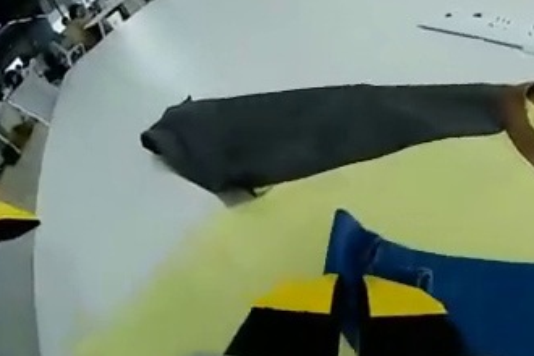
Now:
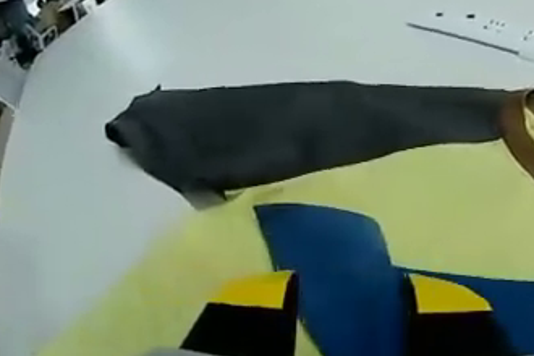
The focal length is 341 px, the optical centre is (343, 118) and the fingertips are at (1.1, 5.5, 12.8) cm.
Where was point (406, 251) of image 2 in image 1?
[415, 237]
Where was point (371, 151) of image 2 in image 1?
[384, 147]
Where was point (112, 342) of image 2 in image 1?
[151, 332]
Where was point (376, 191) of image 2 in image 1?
[387, 185]
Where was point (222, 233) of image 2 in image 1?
[252, 228]
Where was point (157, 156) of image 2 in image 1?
[191, 160]
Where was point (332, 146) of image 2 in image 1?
[350, 144]
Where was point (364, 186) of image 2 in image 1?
[376, 181]
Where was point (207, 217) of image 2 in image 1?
[238, 214]
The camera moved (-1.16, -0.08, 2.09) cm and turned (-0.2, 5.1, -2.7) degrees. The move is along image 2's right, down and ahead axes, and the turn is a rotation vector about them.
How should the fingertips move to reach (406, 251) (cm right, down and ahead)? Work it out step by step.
Match in image 1: (415, 237)
Lens distortion: small
Corrected for the turn = (415, 237) rotated by (0.2, -5.1, 2.7) degrees = (378, 237)
Disparity in x = 378 − 406 = -28 px
Pixels from centre = 378 − 343 = 35 px
Depth = (focal length × move right − pixels from centre × move ahead) / disparity = (341 × (-1.16) − 35 × 2.09) / (-28) = (-395.56 − 73.15) / (-28) = -468.71 / (-28) = 16.7 cm
Right of the camera ≈ 3.3 cm
Down from the camera ≈ 7.0 cm
From the fingertips = (right, down, depth) − fingertips = (3.3, 7.0, 16.7) − (1.1, 5.5, 12.8) = (2.2, 1.5, 3.9) cm
If I closed now, would that point be between the fingertips? no
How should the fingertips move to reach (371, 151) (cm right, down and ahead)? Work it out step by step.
Match in image 1: (384, 147)
Lens distortion: small
Corrected for the turn = (384, 147) rotated by (0.2, -5.1, 2.7) degrees = (352, 147)
Disparity in x = 352 − 371 = -19 px
Pixels from centre = 352 − 343 = 9 px
Depth = (focal length × move right − pixels from centre × move ahead) / disparity = (341 × (-1.16) − 9 × 2.09) / (-19) = (-395.56 − 18.81) / (-19) = -414.37 / (-19) = 21.8 cm
Right of the camera = (x − centre x) × depth / focal length = (371 − 343) × 21.8 / 341 = 1.8 cm
Down from the camera = (y − centre y) × depth / focal length = (151 − 118) × 21.8 / 341 = 2.1 cm
From the fingertips = (right, down, depth) − fingertips = (1.8, 2.1, 21.8) − (1.1, 5.5, 12.8) = (0.7, -3.4, 9.0) cm
If I closed now, would that point be between the fingertips? no
